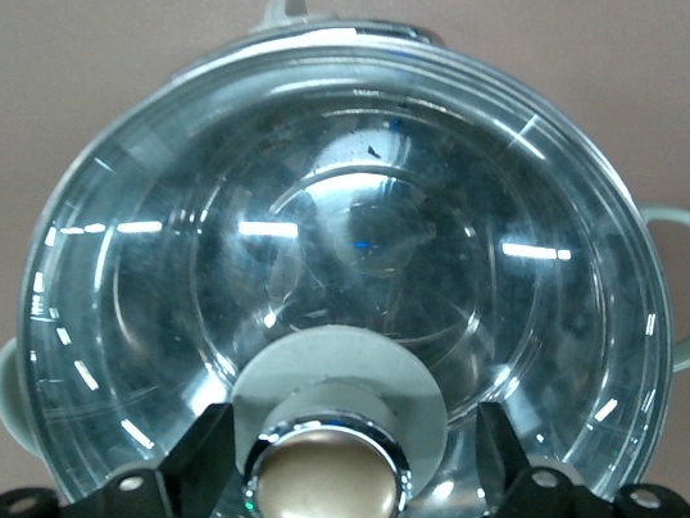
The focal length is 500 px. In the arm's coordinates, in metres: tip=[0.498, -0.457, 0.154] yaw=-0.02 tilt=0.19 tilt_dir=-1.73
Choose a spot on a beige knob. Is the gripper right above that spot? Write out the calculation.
Beige knob: pixel (327, 489)
Where the gripper would land: (355, 420)
Gap right in the picture ≈ -0.004 m
Gap up in the picture ≈ 0.005 m, after correcting for the viewing angle (in raw pixels, the point is below the landing spot)
Picture right, in the arm's axes = (cos(yaw), sin(yaw)) = (cos(-0.02), sin(-0.02)) = (1.000, -0.020)
Picture up, in the arm's axes = (-sin(yaw), cos(yaw)) = (0.020, 1.000)
Move = gap right × picture right + gap up × picture up = -0.004 × (1.000, -0.020) + 0.005 × (0.020, 1.000) = (-0.004, 0.005) m
Target = tip + move = (0.498, -0.457) + (-0.004, 0.005) = (0.494, -0.452) m
Length of the move = √((-0.004)² + 0.005²) = 0.006 m
Lined up (within 0.02 m)? 0.006 < 0.02, so yes
